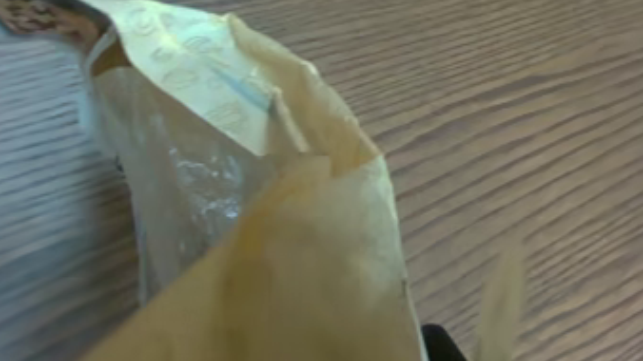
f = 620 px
Tell me the distance from the viewpoint to pixel (493,194). -> 32.6 cm, roughly.
please estimate depth for pixel (609,84) -> 36.3 cm.
Camera distance of pixel (415,113)? -> About 31.3 cm from the camera.
What distance separates pixel (558,358) from the camera? -> That's 33.0 cm.
Tell me: pixel (421,312) or pixel (73,149), which is nearer the camera? -> Looks like pixel (73,149).
how about pixel (404,179), is it farther than 70 cm from the camera -> no
